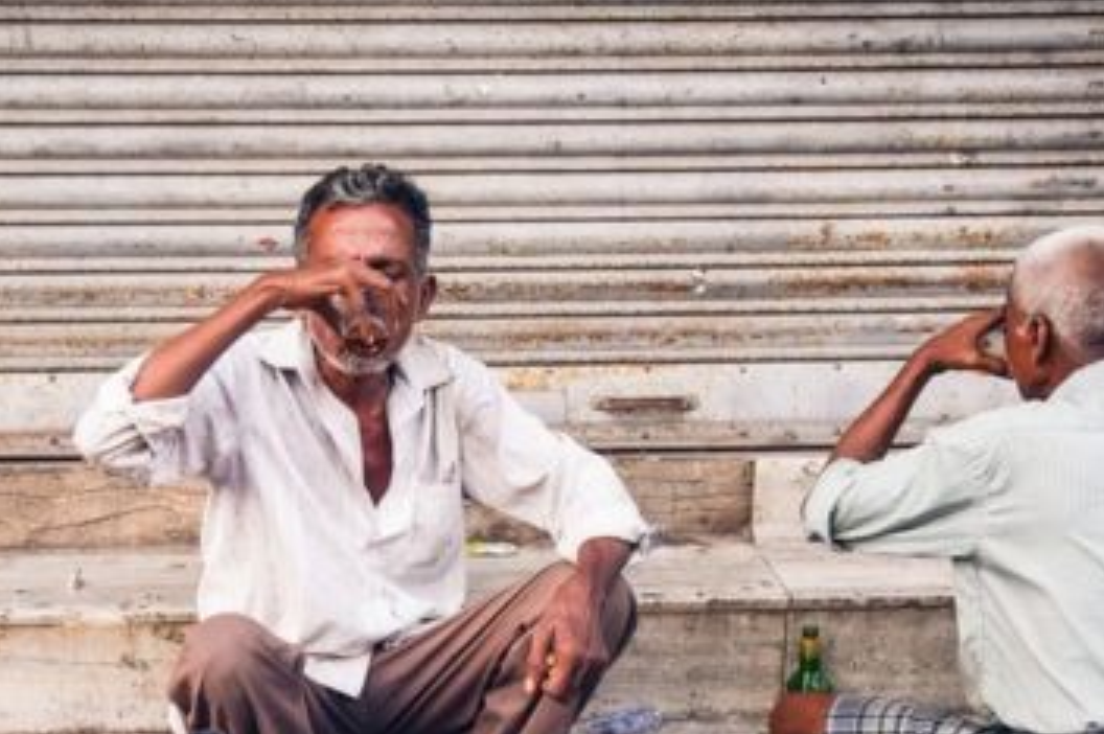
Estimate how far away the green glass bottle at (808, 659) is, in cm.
468.0
